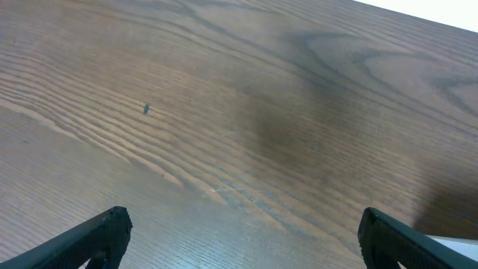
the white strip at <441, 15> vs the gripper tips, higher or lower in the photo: Higher.
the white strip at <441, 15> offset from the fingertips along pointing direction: 312 millimetres.
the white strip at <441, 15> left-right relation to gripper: Right.
